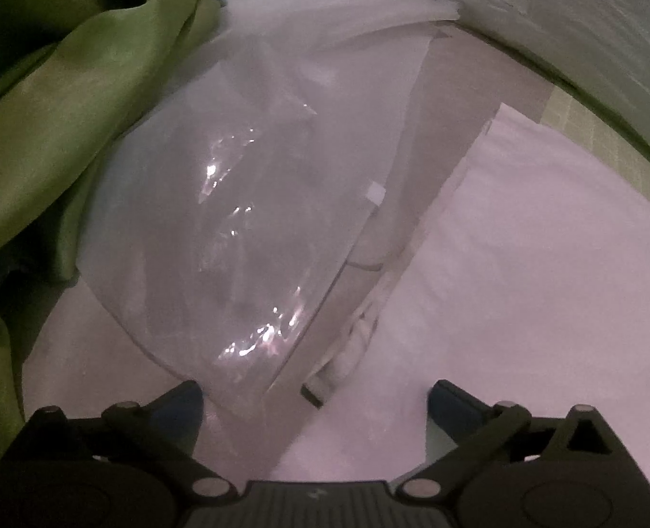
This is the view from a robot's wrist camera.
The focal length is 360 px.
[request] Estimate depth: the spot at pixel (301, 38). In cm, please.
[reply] Looks like 29.3 centimetres.
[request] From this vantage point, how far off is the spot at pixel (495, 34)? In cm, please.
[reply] About 40.1 centimetres from the camera.
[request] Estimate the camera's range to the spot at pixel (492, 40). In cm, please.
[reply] The spot at pixel (492, 40) sits about 41.8 centimetres away.
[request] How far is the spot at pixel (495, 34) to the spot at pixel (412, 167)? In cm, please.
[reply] Roughly 37.9 centimetres in a straight line.
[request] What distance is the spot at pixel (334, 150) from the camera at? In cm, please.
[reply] About 23.2 centimetres from the camera.
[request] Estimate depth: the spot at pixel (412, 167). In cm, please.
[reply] Roughly 23.1 centimetres from the viewpoint.
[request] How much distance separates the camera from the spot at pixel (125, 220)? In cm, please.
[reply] It's roughly 18.8 centimetres from the lens.
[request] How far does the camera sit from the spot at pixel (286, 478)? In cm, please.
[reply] I'd estimate 13.1 centimetres.
